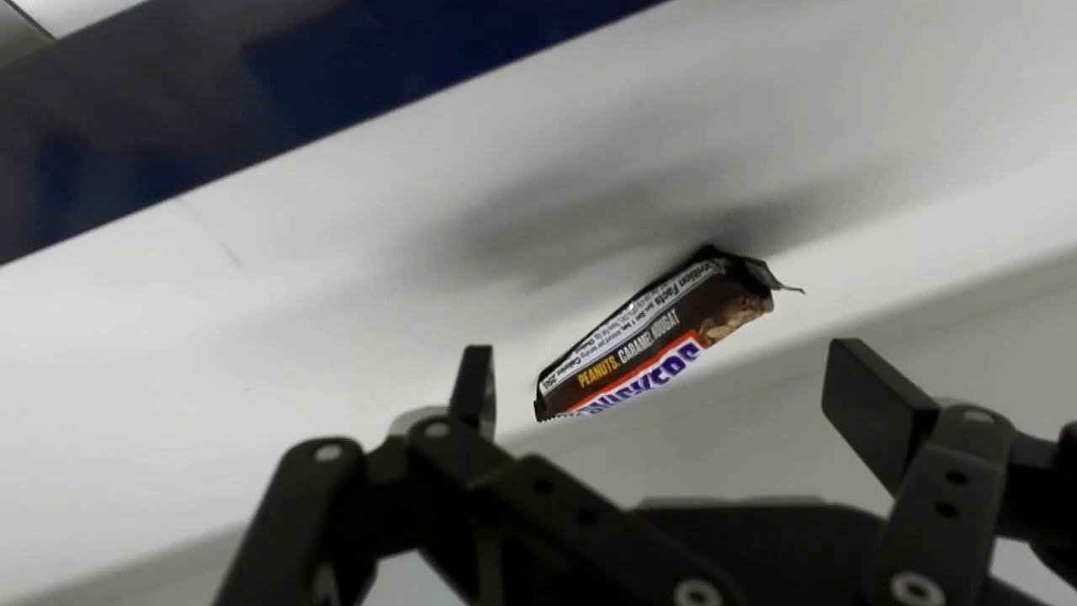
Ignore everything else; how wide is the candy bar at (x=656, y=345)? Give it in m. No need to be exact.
0.03
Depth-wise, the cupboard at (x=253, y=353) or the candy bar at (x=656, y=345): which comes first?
cupboard
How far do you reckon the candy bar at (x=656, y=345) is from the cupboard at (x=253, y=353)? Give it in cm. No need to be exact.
14
